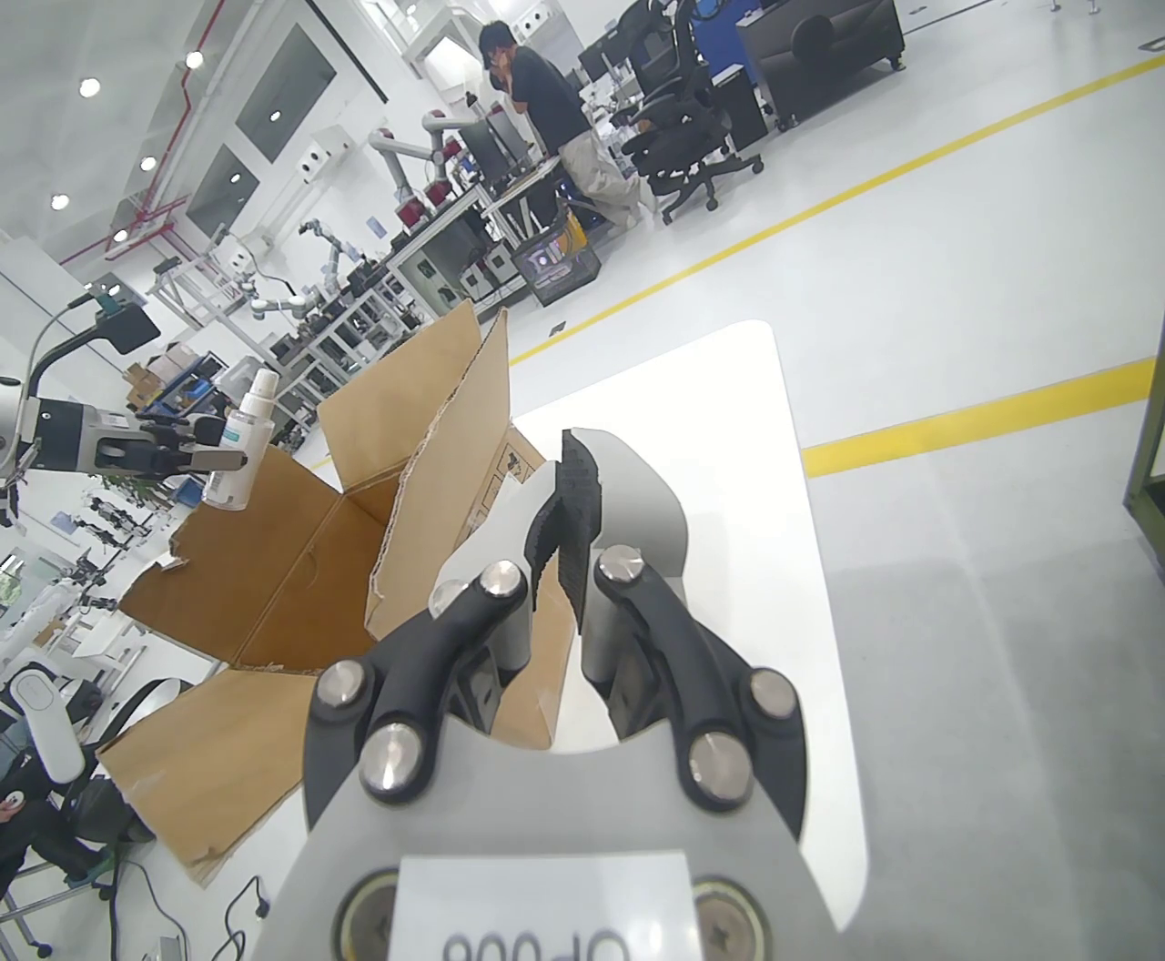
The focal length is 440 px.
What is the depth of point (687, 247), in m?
2.446
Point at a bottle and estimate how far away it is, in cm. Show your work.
Position in the image: (248, 429)
Opposite edges: (222, 508), (269, 369)
Span in the image = sqrt((269 - 222)**2 + (508 - 369)**2) = 147 px
True span ~ 14.3 cm
Distance = focal length * true span / span in the image = 440 * 14.3 / 147 = 42.8 cm
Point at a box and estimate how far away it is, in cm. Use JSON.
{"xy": [293, 581], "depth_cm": 49.6}
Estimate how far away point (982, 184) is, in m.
1.401
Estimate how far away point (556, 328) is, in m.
2.774
